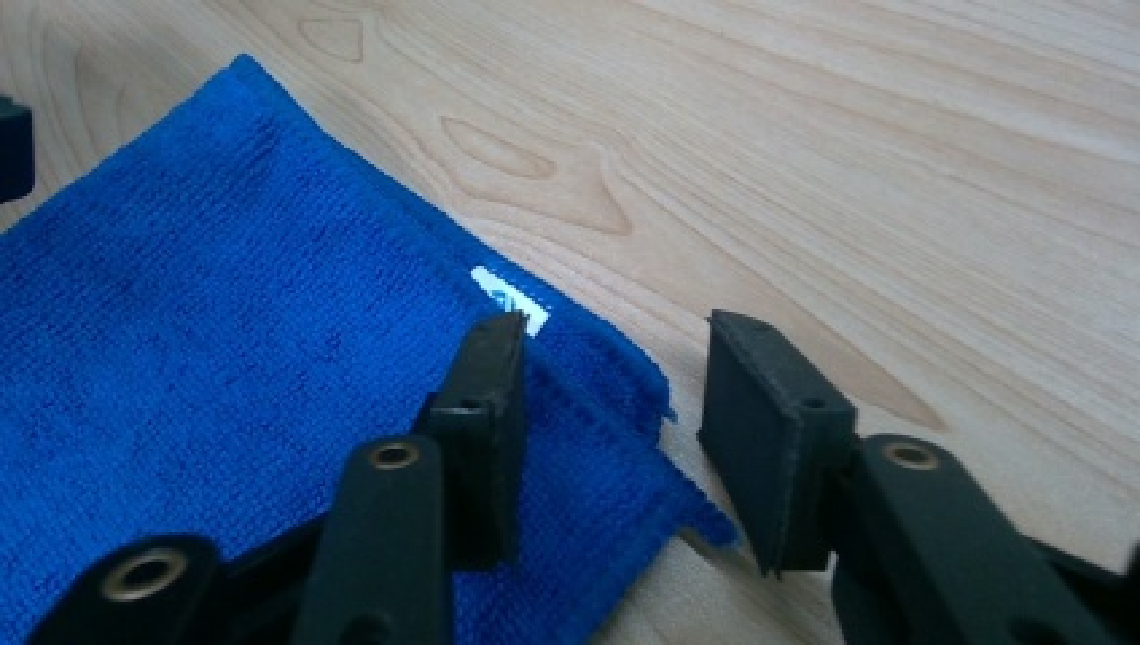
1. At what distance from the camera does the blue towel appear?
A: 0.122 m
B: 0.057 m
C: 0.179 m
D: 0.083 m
A
